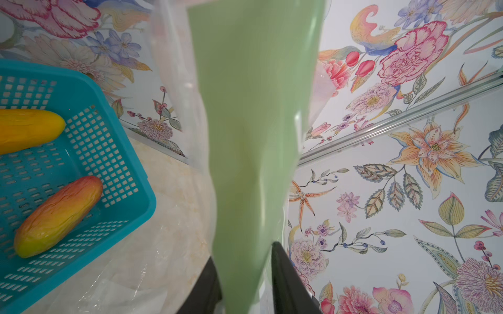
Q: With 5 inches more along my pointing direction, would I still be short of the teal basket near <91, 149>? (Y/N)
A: Y.
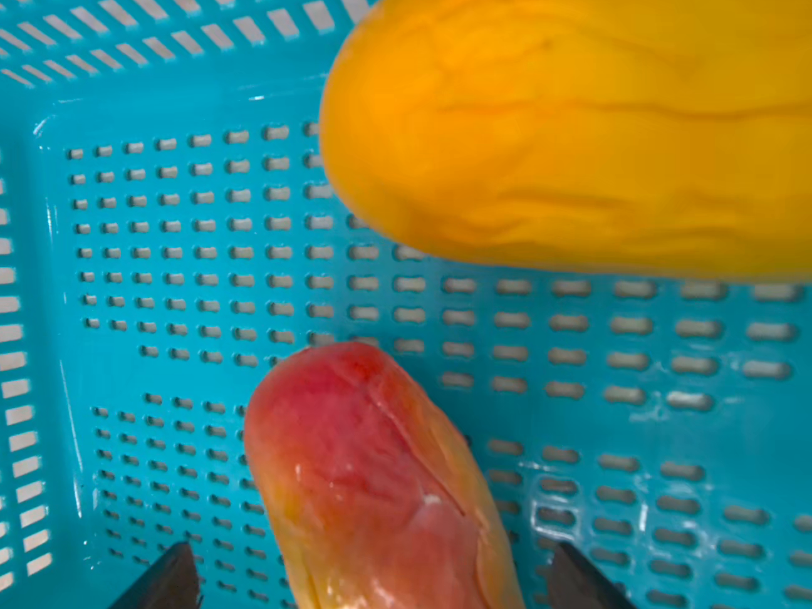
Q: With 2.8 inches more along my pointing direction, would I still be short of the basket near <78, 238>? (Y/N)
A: Y.
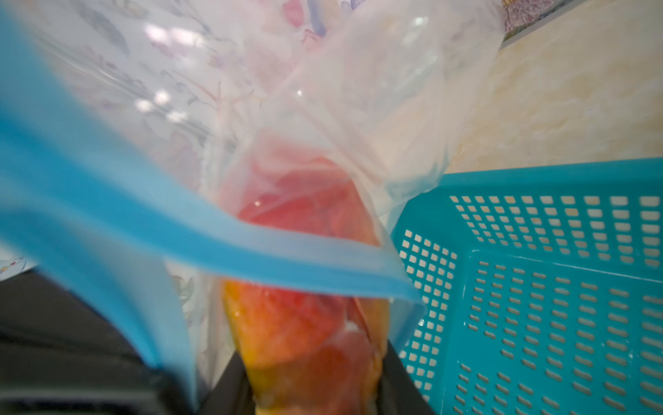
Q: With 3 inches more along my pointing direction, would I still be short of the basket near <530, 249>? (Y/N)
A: Y.
